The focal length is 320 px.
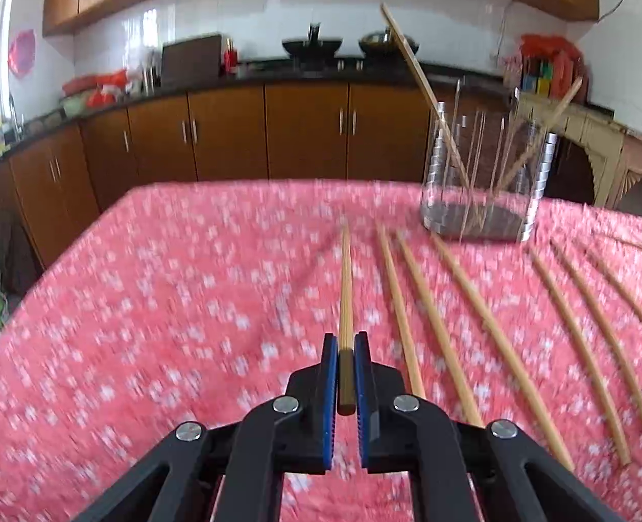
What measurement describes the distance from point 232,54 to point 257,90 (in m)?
0.60

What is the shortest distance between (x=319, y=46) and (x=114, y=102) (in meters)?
1.18

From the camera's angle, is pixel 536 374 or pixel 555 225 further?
pixel 555 225

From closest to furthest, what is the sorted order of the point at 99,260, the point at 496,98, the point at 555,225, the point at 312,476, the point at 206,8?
1. the point at 312,476
2. the point at 99,260
3. the point at 555,225
4. the point at 496,98
5. the point at 206,8

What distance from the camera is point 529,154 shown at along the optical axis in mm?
266

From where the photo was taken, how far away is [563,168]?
3.947 feet

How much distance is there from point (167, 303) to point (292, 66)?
5.462ft

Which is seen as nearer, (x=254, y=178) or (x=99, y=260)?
(x=99, y=260)

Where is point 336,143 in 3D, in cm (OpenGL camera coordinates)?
(6.7, 53.6, -137.9)

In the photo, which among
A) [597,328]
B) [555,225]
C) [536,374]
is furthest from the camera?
[555,225]

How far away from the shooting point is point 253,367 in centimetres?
19.2

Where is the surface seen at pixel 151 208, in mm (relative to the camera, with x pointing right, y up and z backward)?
(-235, 72, -388)

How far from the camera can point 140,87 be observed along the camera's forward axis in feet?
5.24

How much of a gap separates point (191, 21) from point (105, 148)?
953 mm

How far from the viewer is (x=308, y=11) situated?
4.688 feet

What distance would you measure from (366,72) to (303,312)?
1336 millimetres

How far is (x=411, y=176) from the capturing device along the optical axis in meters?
1.45

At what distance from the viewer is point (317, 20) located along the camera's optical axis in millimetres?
1462

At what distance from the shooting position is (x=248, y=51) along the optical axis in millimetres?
1577

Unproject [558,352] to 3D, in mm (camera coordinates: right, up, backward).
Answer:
(181, -71, -184)

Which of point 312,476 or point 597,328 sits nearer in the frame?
point 312,476

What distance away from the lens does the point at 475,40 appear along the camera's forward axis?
143.6cm

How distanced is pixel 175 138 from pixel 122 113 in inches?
14.63
